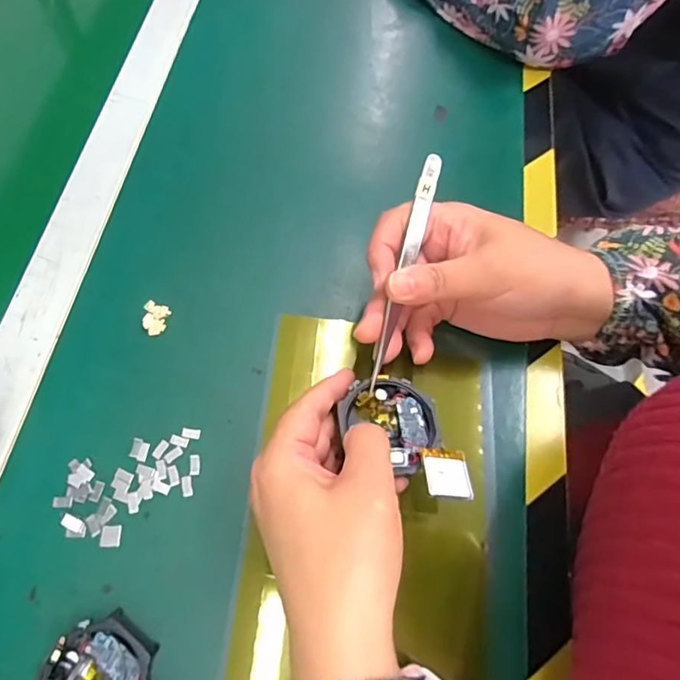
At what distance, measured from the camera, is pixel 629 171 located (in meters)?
0.643

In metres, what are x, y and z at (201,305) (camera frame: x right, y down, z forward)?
(-0.092, -0.024, 0.334)

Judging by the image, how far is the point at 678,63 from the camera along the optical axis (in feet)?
1.856

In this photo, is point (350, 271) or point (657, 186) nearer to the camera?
point (350, 271)

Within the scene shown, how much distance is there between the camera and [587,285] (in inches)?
11.25

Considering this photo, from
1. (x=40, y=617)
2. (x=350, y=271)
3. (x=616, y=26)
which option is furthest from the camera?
(x=616, y=26)

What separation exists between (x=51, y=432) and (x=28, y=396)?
2.7cm

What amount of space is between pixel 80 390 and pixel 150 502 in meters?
0.081

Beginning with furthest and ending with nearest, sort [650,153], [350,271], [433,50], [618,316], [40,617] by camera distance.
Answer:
1. [650,153]
2. [433,50]
3. [350,271]
4. [618,316]
5. [40,617]

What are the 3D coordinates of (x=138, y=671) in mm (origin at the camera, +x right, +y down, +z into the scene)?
(-96, 153, 252)

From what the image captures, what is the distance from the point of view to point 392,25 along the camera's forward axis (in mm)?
442

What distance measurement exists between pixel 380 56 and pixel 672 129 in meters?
0.375

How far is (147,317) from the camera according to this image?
0.322 metres

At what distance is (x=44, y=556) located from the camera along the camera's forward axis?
0.271 meters

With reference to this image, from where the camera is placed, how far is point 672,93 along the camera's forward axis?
1.937ft

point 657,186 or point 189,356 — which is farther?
point 657,186

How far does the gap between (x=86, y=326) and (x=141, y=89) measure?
0.695 ft

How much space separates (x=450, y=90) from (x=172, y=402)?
0.321 metres

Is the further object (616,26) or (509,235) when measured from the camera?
(616,26)

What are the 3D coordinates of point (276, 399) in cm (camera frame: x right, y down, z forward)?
(-3.9, 3.4, 31.1)

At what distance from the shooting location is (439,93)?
41.7 centimetres

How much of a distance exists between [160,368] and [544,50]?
36.5 cm

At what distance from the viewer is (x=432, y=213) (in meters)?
0.290
